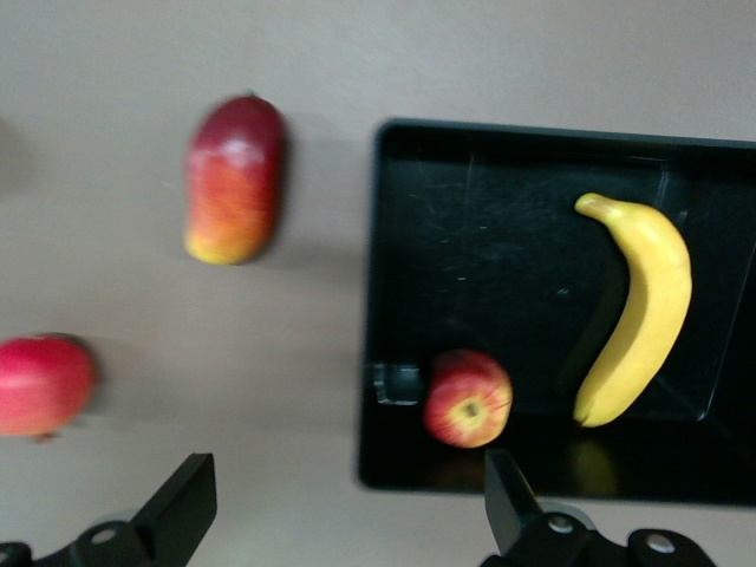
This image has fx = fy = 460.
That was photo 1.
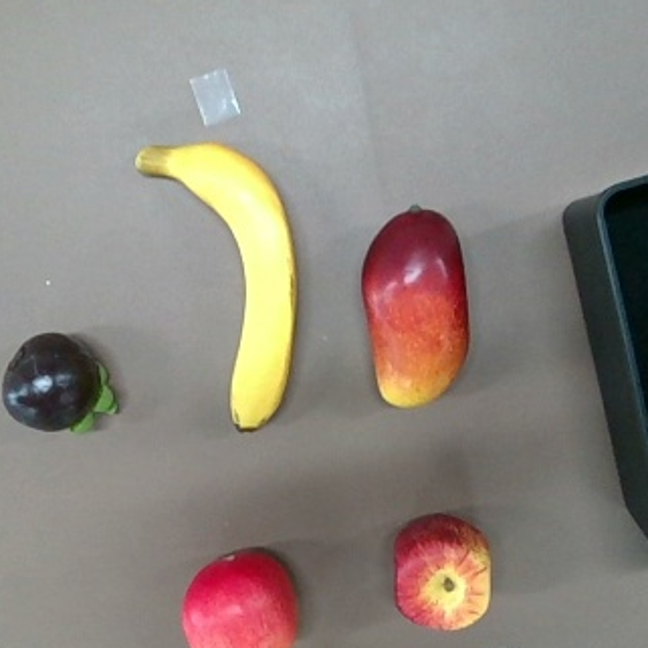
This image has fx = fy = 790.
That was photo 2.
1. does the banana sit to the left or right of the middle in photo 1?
Right
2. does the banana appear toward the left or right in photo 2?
Left
